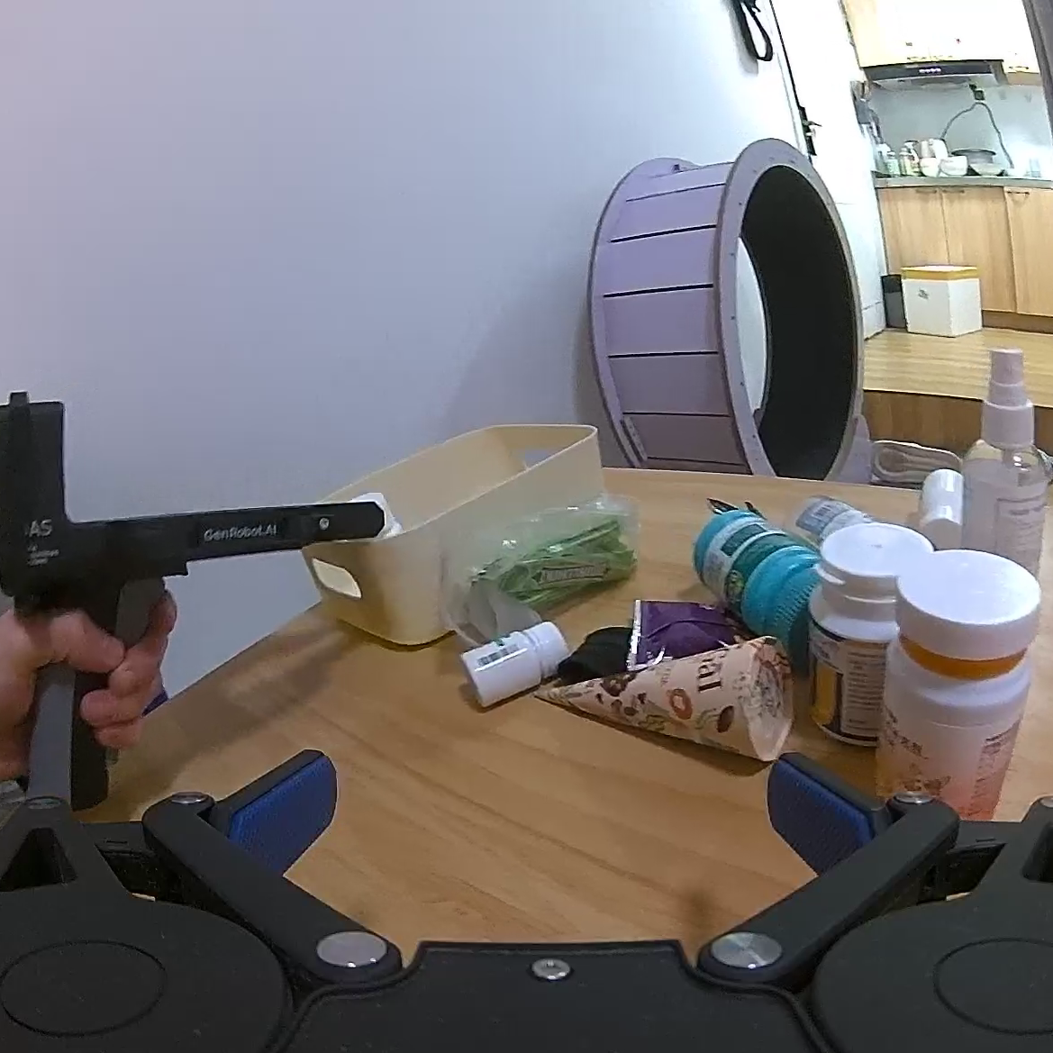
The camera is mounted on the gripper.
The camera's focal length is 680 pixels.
- With y measured downward from the top of the image, whose center has the higher y number, the cone-shaped packet at [695, 697] or the spray bottle at [1003, 467]?
- The cone-shaped packet.
- Looking from the camera, where would a wedge on the teal bottle at [758, 567] stop it from drifting sideways into the small bottle at [515, 661], right or left?
- Left.
- If every pixel's x were replaced by width minus x, which side would the teal bottle at [758, 567] land on, right or left?
- Left.
- Which direction, left or right, would the small bottle at [515, 661] need to go to end up on the other side of the spray bottle at [1003, 467] as seen by the camera?
- Right.
- Would the left-right distance between the spray bottle at [1003, 467] and the cone-shaped packet at [695, 697] start shrinking if the spray bottle at [1003, 467] rolled toward the right of the picture?
- No.
